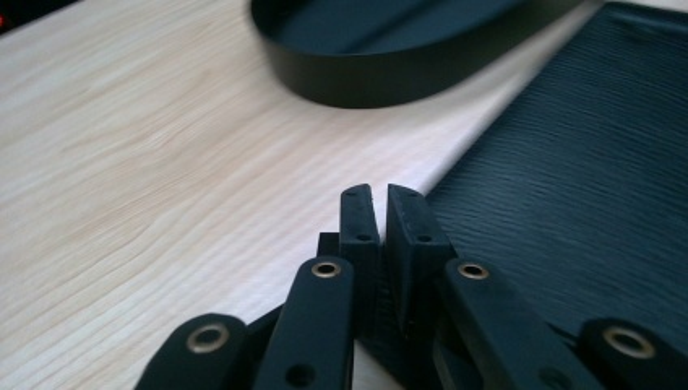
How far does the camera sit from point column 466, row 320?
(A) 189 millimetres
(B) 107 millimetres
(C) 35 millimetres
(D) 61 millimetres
D
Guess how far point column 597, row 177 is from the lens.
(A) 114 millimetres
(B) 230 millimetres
A
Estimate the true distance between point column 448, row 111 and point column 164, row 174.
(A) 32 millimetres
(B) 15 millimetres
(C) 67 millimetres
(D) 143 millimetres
D
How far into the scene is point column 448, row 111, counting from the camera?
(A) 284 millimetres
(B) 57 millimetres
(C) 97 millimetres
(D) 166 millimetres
D
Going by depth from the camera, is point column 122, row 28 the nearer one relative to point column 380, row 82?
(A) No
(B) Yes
A
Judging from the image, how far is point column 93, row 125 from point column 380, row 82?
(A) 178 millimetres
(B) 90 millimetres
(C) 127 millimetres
A
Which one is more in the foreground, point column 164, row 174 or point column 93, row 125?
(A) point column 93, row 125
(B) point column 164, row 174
B
